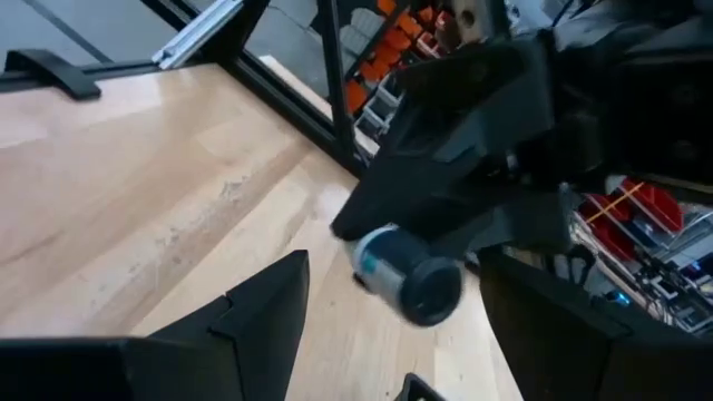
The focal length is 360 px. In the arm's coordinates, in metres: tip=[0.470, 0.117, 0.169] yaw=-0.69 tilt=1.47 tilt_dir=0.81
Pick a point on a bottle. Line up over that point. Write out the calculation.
Bottle: at (403, 273)
Spot straight below the gripper: (394, 264)
Error right in the picture ≈ -0.008 m (measured parallel to the ground, though from here the point appears right of the landing spot)
Error up in the picture ≈ -0.021 m
Picture right, in the arm's axes = (cos(yaw), sin(yaw)) = (cos(-0.69), sin(-0.69)) = (0.771, -0.637)
Picture up, in the arm's axes = (-sin(yaw), cos(yaw)) = (0.637, 0.771)
Move = error right × picture right + error up × picture up = -0.008 × (0.771, -0.637) + (-0.021) × (0.637, 0.771) = (-0.020, -0.011) m
Target = tip + move = (0.470, 0.117) + (-0.020, -0.011) = (0.450, 0.106) m
Length of the move = √((-0.020)² + (-0.011)²) = 0.023 m
Lined up before moving (within 0.02 m)? 0.023 ≥ 0.02, so no
